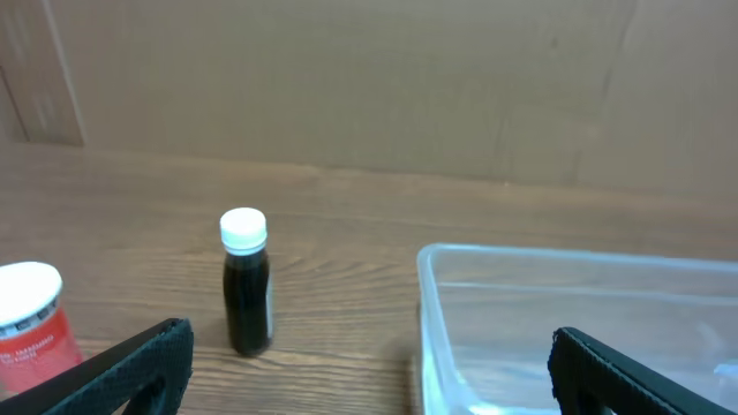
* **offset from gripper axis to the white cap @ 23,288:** Left 5.5 inches, then down 0.9 inches
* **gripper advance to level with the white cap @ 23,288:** 1.9 inches
